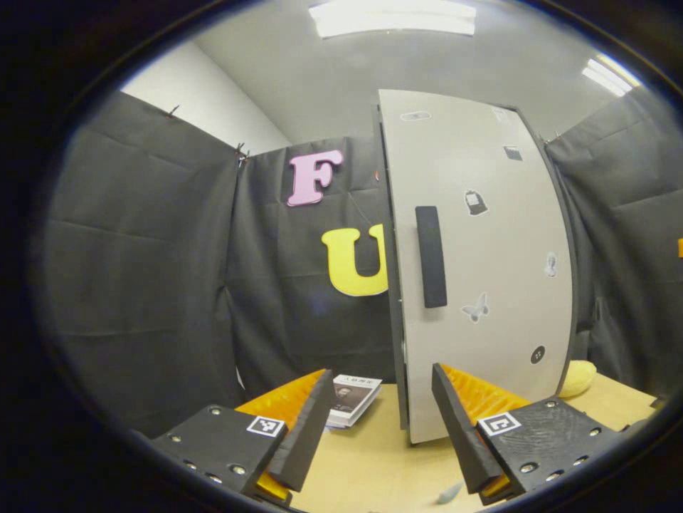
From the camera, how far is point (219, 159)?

about 101.7 centimeters

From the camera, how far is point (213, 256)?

about 95.2 centimeters

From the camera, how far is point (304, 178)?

about 108.6 centimeters

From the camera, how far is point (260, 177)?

about 114.4 centimeters

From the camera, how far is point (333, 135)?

about 247.4 centimeters

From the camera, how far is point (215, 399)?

about 70.2 centimeters

